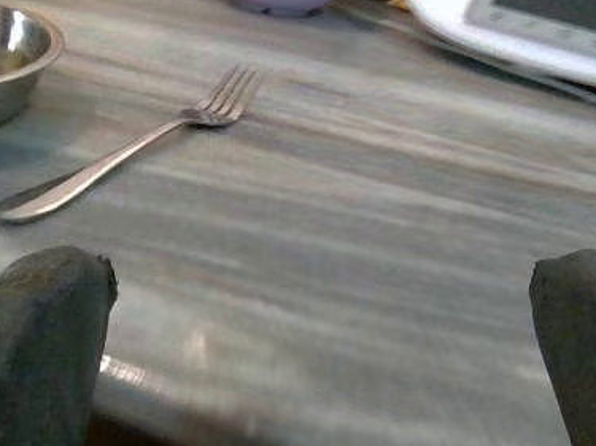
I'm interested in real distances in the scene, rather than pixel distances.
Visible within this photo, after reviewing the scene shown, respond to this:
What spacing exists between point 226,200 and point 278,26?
27.5 centimetres

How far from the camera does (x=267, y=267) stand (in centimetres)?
21.7

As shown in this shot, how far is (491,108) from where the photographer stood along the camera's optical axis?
0.401 meters

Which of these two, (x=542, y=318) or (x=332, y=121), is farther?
(x=332, y=121)

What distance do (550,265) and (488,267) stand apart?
14.6cm

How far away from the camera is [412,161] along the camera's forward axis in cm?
31.2

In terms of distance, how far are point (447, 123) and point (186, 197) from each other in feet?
0.591

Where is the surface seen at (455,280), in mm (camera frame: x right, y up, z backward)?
(56, -20, -228)

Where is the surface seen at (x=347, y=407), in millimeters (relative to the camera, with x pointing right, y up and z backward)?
(13, -49, -167)

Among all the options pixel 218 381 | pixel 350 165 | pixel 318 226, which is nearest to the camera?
pixel 218 381

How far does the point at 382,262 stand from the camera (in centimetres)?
23.0

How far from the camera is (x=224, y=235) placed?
22.9cm

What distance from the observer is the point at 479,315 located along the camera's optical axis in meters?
0.212

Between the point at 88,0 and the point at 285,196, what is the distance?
0.951ft

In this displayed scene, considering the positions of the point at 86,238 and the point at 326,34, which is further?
the point at 326,34

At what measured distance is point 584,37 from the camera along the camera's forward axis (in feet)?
1.455

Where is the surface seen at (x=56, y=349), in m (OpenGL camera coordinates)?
(-0.029, -0.015, -0.076)

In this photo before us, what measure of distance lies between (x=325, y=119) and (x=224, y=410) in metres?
0.209

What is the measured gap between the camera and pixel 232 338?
0.183 meters

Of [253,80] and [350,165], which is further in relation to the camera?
[253,80]

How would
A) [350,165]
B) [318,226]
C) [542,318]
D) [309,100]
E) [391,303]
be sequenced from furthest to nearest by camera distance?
[309,100], [350,165], [318,226], [391,303], [542,318]

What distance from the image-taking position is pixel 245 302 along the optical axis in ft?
0.650

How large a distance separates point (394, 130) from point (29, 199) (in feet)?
0.628
